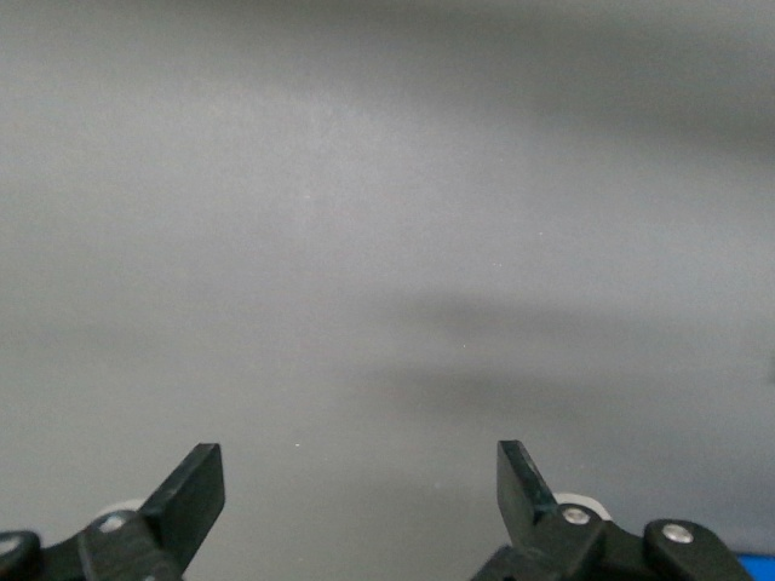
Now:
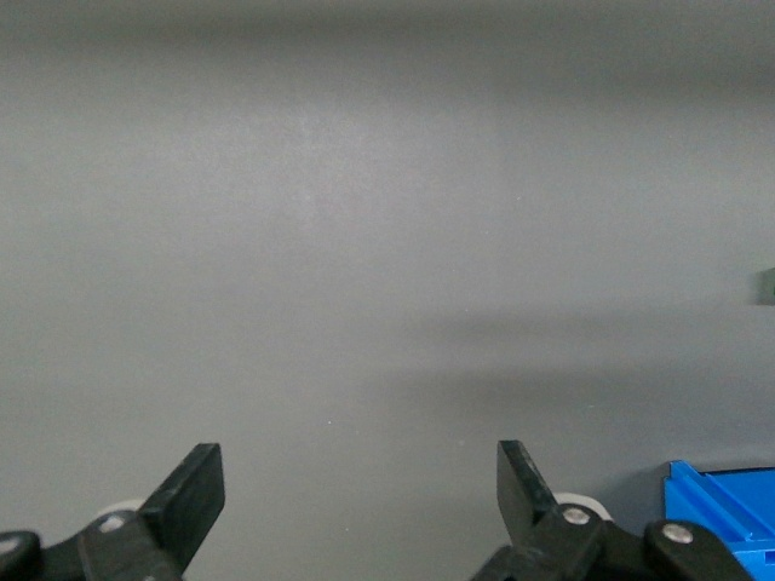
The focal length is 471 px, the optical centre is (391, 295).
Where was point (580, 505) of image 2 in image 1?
on the gripper
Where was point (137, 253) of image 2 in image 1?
[105, 230]
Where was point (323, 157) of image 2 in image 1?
[331, 155]
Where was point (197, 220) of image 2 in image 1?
[178, 204]
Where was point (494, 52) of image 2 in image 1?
[540, 66]
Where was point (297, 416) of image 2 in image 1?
[262, 434]
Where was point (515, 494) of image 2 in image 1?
on the gripper
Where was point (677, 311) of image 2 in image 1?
[690, 379]
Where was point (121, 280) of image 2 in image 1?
[83, 257]
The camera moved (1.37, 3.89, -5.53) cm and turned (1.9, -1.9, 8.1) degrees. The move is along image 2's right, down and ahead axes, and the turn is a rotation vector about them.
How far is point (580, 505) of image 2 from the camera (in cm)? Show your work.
Match in image 1: it moves with the camera, so can't triangulate
Depth by eye: about 11.2 cm
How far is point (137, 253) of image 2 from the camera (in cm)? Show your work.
Match in image 1: (105, 230)
Lens distortion: small
Without the rotation = (105, 230) rotated by (-1.9, 1.9, -8.1) degrees = (122, 286)
Disparity in y = 286 - 253 = 33 px
Pixels from centre = 286 - 295 = -9 px
Depth = (focal length * move down - pixels from centre * move ahead) / disparity = (471 * 3.89 - (-9) * (-5.53)) / 33 = (1832.19 - 49.77) / 33 = 1782.42 / 33 = 54.0 cm
